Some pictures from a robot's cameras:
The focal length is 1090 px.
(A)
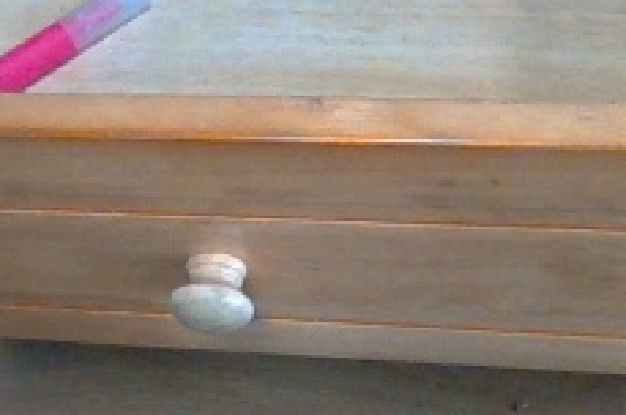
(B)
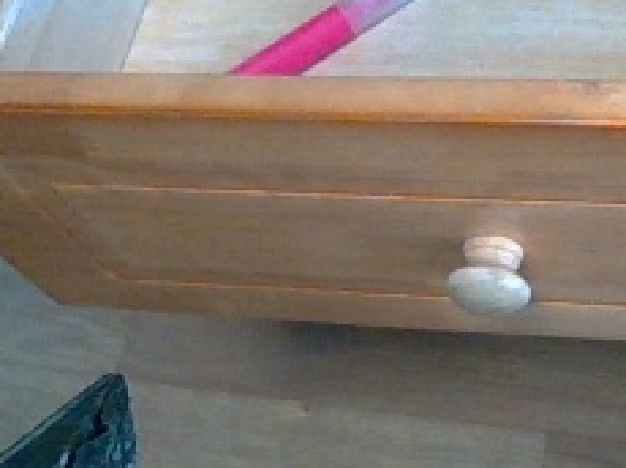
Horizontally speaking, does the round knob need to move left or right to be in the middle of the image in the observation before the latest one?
right
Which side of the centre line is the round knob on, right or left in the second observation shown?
right
